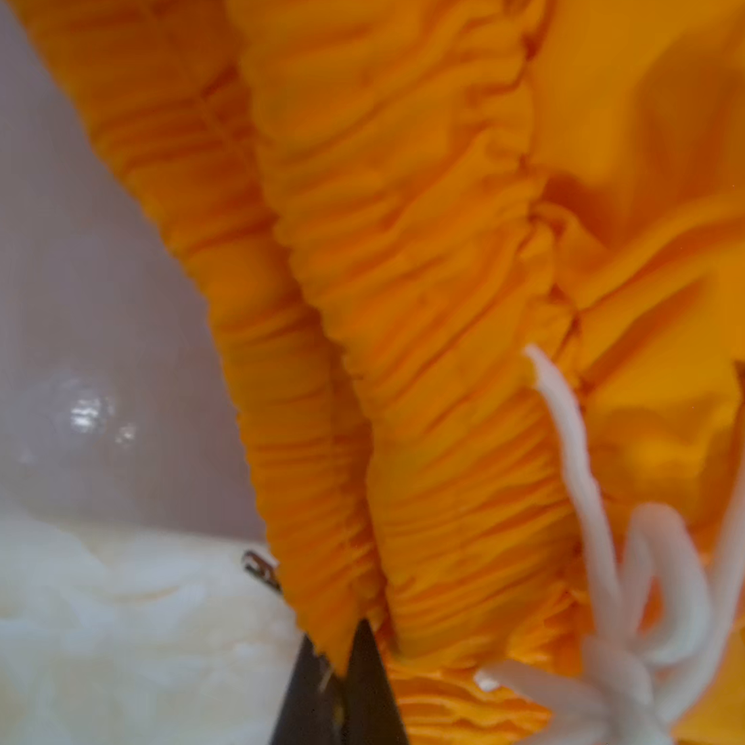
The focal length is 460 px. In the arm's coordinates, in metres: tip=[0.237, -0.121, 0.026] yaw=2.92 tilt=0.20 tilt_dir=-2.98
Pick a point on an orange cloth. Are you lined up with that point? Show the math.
Orange cloth: pixel (670, 180)
Spot straight below the gripper: (318, 566)
Gap right in the picture ≈ 0.058 m
Gap up in the picture ≈ 0.084 m
Picture right, in the arm's axes = (cos(yaw), sin(yaw)) = (cos(2.92), sin(2.92)) = (-0.976, 0.220)
Picture up, in the arm's axes = (-sin(yaw), cos(yaw)) = (-0.220, -0.976)
Move = gap right × picture right + gap up × picture up = 0.058 × (-0.976, 0.220) + 0.084 × (-0.220, -0.976) = (-0.075, -0.069) m
Goal = tip + move = (0.237, -0.121) + (-0.075, -0.069) = (0.162, -0.190) m
Length of the move = √((-0.075)² + (-0.069)²) = 0.102 m
Lined up (within 0.02 m)? 0.102 ≥ 0.02, so no
